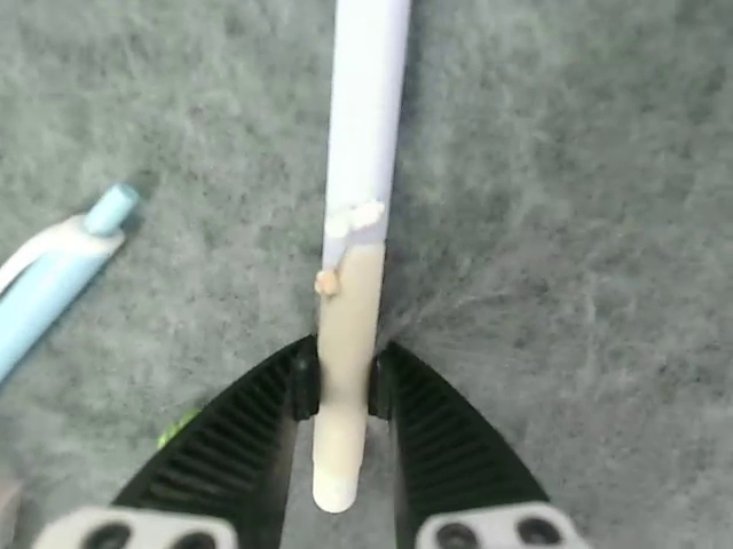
Point (676,319) lies at a distance from the white pen at (363,137) of about 0.080 m.
Judging by eye, the blue pen at (68,256) is 0.105 m from the camera.
The segment joining the grey mat at (594,229) and the blue pen at (68,256) has a length of 0.108 m.
The white pen at (363,137) sits 0.092 m from the camera.
The grey mat at (594,229) has a depth from the camera of 0.106 m.
The scene depth at point (226,364) is 0.123 m.
